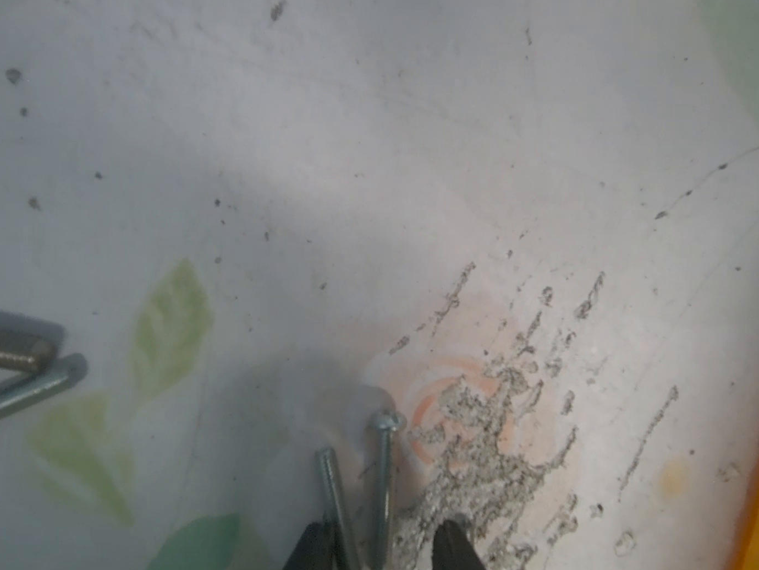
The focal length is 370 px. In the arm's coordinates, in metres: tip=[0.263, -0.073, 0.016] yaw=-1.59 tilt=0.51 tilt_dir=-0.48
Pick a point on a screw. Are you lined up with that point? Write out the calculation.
Screw: pixel (388, 423)
Where the gripper would land: (376, 513)
Error right in the picture ≈ 0.004 m
Error up in the picture ≈ 0.022 m
Picture right, in the arm's axes = (cos(yaw), sin(yaw)) = (cos(-1.59), sin(-1.59)) = (-0.019, -1.000)
Picture up, in the arm's axes = (-sin(yaw), cos(yaw)) = (1.000, -0.019)
Move = error right * picture right + error up * picture up = 0.004 * (-0.019, -1.000) + 0.022 * (1.000, -0.019) = (0.022, -0.004) m
Target = tip + move = (0.263, -0.073) + (0.022, -0.004) = (0.285, -0.077) m
Length of the move = sqrt(0.022^2 + (-0.004)^2) = 0.022 m
Lined up (within 0.02 m)? 0.022 >= 0.02, so no
